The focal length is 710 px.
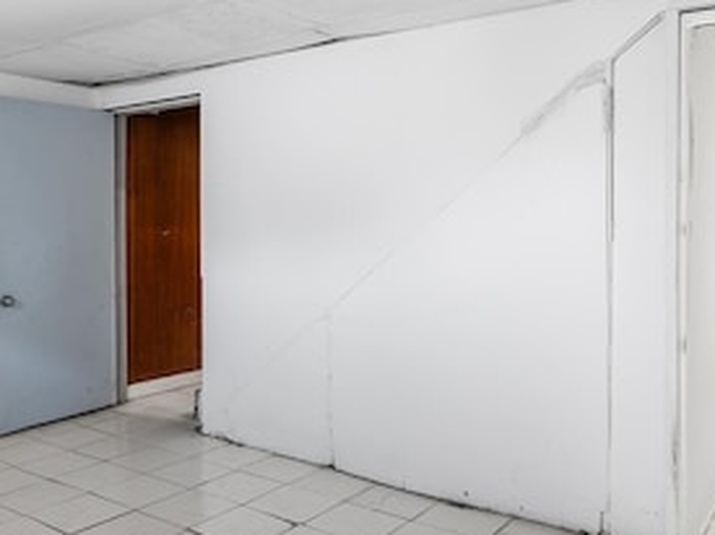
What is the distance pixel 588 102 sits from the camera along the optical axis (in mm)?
3192

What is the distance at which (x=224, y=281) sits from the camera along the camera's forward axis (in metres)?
4.47

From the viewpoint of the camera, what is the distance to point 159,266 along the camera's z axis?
5.85 meters

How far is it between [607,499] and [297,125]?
8.12ft

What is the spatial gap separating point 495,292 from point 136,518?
2007 mm

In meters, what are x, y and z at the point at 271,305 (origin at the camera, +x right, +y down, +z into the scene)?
(-0.54, 0.23, 4.27)

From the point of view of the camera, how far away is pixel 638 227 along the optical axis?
10.2 feet

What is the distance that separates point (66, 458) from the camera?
4.06 metres

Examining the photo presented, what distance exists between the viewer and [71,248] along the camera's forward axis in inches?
190

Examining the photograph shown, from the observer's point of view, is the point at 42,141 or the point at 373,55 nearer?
the point at 373,55

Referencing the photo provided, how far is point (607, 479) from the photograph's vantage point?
10.6 feet

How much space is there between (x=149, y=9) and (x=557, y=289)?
7.42ft

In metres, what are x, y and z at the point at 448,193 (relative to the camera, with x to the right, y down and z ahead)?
(0.43, -0.37, 3.57)

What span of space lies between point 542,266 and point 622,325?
0.42 meters

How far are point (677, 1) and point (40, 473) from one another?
3.86 m

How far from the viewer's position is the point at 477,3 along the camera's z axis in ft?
10.6

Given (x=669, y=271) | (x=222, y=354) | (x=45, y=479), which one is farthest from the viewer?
(x=222, y=354)

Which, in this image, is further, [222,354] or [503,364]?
[222,354]

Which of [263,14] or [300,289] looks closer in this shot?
[263,14]

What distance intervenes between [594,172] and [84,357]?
11.9ft

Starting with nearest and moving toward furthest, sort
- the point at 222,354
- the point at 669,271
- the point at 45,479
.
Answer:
1. the point at 669,271
2. the point at 45,479
3. the point at 222,354

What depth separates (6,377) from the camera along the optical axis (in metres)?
4.43

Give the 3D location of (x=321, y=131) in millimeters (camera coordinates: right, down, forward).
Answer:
(-221, -773, 3977)
